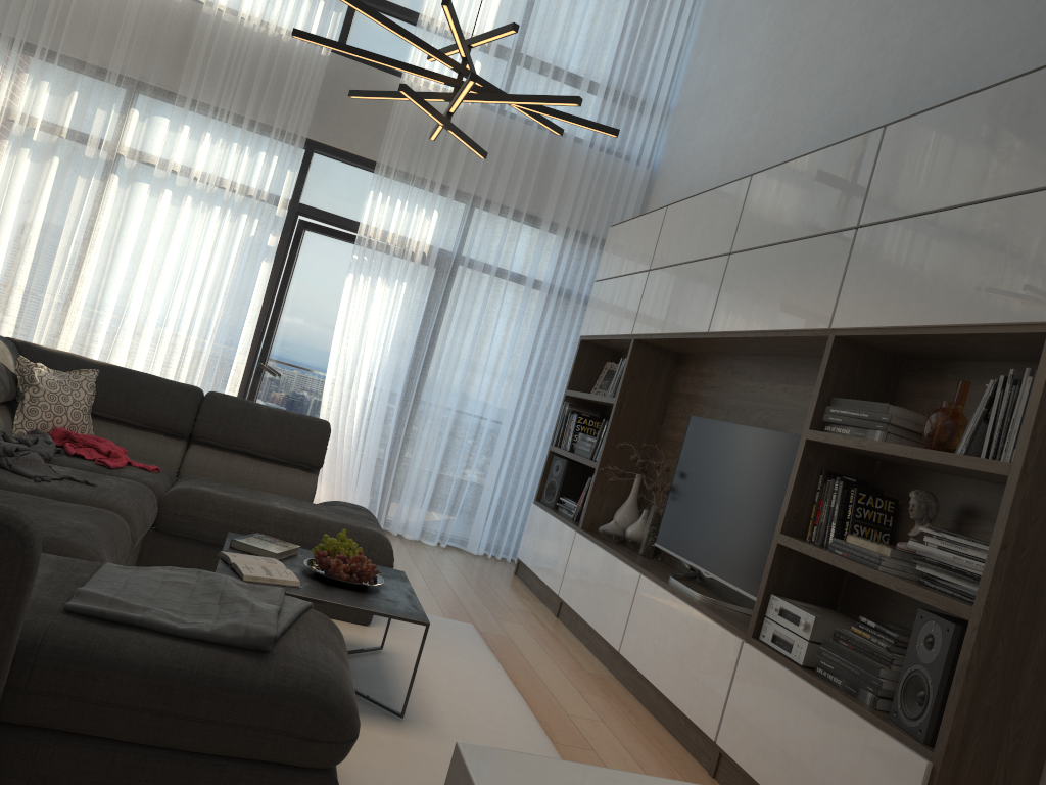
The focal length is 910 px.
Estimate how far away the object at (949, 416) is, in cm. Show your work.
Endpoints: (965, 381), (935, 449)
Physical size ≈ 24.7 cm
Size in the image = sqrt((965 - 935)^2 + (449 - 381)^2) = 74 px
Depth = focal length * physical size / size in the image = 910 * 24.7 / 74 = 303.7 cm
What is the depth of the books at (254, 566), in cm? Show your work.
Endpoints: (219, 553), (299, 585)
Physical size ≈ 28.8 cm
Size in the image = sqrt((299 - 219)^2 + (585 - 553)^2) = 86 px
Depth = focal length * physical size / size in the image = 910 * 28.8 / 86 = 304.7 cm
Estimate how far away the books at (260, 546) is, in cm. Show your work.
Endpoints: (231, 538), (297, 553)
Physical size ≈ 24.7 cm
Size in the image = sqrt((297 - 231)^2 + (553 - 538)^2) = 68 px
Depth = focal length * physical size / size in the image = 910 * 24.7 / 68 = 330.5 cm
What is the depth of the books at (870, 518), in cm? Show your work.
Endpoints: (876, 489), (867, 539)
Physical size ≈ 17.8 cm
Size in the image = sqrt((876 - 867)^2 + (539 - 489)^2) = 51 px
Depth = focal length * physical size / size in the image = 910 * 17.8 / 51 = 317.6 cm
